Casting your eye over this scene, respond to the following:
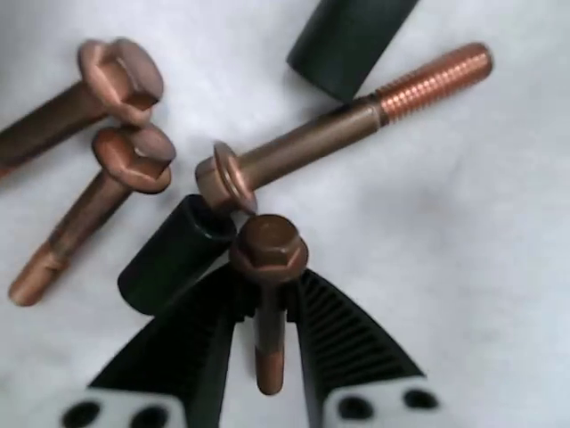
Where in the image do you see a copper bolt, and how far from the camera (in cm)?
[268, 254], 10.6 cm

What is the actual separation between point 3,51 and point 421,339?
6.06 inches

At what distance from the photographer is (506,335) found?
142 mm

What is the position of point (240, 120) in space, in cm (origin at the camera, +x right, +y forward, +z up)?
(-1.2, 11.0, 2.6)

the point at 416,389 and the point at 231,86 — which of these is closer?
the point at 416,389

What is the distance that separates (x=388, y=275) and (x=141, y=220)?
8.1 cm

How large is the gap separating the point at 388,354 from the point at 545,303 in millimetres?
79

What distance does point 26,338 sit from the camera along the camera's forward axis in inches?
5.68

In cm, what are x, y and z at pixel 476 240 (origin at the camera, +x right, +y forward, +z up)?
(6.0, 12.6, -0.8)

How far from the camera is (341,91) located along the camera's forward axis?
0.296ft

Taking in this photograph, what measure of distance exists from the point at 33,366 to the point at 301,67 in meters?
0.146

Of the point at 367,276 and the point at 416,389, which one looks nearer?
the point at 416,389

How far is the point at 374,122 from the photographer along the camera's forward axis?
98 mm

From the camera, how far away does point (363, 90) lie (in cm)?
10.6

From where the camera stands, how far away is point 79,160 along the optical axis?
11.5 cm

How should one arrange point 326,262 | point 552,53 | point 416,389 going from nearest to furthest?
point 416,389 → point 552,53 → point 326,262

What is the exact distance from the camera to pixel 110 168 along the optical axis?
0.305ft

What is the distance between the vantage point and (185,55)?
0.103 meters
